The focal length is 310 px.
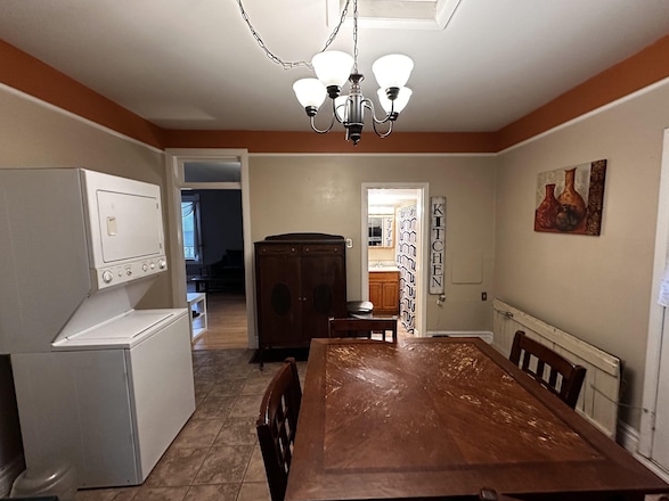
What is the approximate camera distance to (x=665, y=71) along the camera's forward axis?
1690 millimetres

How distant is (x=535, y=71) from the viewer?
2.11m

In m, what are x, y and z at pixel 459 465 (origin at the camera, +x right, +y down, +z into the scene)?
(0.39, 0.67, 0.94)

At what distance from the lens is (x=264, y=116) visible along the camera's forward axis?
10.1ft

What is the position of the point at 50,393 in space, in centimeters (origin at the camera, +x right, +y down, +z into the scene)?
(-159, 80, 178)

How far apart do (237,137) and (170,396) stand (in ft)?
8.85

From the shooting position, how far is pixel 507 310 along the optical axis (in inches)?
125

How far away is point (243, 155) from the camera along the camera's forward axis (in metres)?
3.57

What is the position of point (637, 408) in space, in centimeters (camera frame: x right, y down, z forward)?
(191, 99, 187)

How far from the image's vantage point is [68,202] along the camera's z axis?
5.40 ft

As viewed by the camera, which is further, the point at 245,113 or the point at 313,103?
the point at 245,113

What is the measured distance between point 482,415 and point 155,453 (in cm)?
197

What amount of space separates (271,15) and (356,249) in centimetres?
254

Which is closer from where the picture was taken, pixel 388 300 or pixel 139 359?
pixel 139 359

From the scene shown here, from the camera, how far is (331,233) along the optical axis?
12.2 feet

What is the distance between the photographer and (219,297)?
680 centimetres

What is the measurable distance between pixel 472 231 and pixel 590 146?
1.60 meters

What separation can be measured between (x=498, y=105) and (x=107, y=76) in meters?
3.16

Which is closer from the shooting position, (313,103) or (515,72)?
(313,103)

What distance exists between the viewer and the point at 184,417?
233 cm

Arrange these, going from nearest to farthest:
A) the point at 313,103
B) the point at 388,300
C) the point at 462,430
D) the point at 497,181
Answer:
the point at 462,430, the point at 313,103, the point at 497,181, the point at 388,300

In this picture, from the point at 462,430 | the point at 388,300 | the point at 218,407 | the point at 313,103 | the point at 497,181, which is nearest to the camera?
the point at 462,430

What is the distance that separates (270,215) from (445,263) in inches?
85.9
